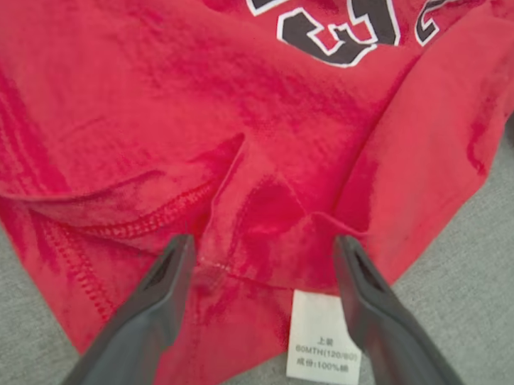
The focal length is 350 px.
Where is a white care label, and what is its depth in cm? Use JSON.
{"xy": [322, 338], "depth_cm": 12.7}
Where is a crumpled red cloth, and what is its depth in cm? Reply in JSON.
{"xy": [260, 224], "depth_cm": 13.5}
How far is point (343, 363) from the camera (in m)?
0.12
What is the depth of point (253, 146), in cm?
13.8
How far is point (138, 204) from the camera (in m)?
0.12
